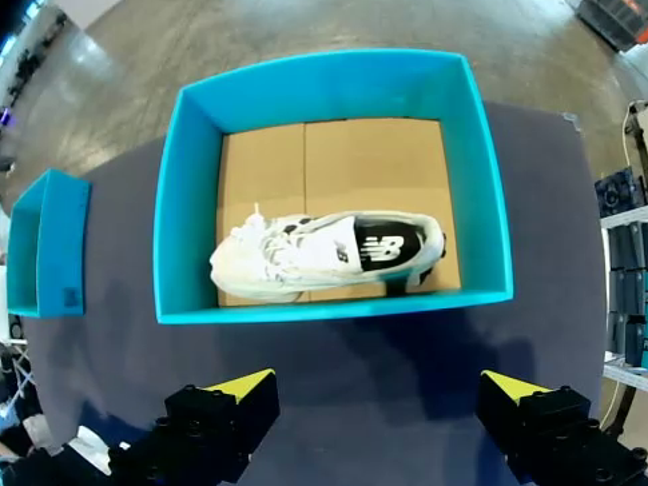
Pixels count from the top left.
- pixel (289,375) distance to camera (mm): 373
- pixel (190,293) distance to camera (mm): 331
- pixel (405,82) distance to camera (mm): 322
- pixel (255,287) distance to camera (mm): 324
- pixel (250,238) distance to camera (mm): 305
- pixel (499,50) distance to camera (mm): 1263
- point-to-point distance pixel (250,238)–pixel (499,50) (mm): 1985
